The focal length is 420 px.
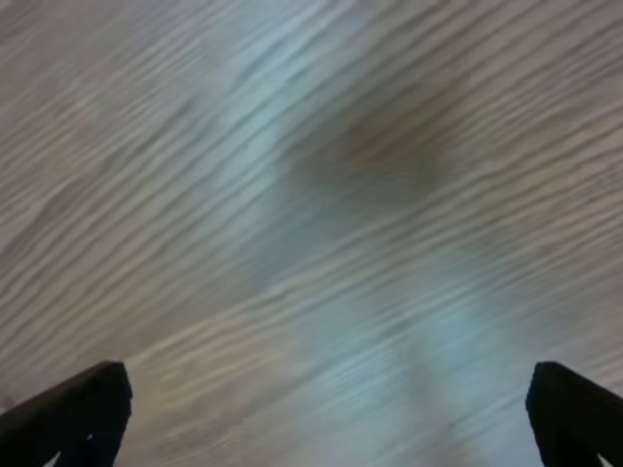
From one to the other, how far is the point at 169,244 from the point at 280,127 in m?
0.105

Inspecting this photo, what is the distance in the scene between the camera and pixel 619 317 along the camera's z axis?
10.75 inches

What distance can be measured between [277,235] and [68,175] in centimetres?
13.5

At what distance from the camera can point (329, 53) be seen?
0.759 feet

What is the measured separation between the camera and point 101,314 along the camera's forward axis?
0.969 ft

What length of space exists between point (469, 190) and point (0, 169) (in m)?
0.290

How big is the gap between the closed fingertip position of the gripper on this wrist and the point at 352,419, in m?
0.243

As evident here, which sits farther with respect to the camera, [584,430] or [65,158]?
[65,158]

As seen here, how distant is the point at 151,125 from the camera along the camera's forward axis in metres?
0.250

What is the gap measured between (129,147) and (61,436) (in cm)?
21.2

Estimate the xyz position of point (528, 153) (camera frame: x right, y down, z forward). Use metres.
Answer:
(0.127, -0.047, 0.242)

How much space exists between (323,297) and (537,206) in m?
0.145

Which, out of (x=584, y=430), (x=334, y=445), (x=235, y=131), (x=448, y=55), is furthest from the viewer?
(x=334, y=445)

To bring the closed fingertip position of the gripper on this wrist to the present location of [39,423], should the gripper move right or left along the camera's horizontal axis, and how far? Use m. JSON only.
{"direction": "left", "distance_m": 0.046}

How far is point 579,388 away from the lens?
76 millimetres

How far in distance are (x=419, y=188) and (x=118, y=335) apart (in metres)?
0.230

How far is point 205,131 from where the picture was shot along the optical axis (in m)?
0.249

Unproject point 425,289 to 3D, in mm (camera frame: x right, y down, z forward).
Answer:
(75, 37, 275)

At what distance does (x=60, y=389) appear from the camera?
0.077m

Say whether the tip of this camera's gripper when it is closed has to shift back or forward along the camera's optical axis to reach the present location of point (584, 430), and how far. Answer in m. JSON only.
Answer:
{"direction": "back", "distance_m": 0.021}

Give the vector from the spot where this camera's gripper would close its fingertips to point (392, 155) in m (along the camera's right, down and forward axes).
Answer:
(0.046, -0.081, 0.153)

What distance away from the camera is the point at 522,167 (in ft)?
0.805

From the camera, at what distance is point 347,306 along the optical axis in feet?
0.925

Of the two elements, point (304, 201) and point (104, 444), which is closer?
point (104, 444)

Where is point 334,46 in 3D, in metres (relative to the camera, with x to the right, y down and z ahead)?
(0.013, -0.103, 0.230)

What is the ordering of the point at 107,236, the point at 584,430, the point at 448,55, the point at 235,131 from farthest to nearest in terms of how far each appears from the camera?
the point at 107,236, the point at 235,131, the point at 448,55, the point at 584,430
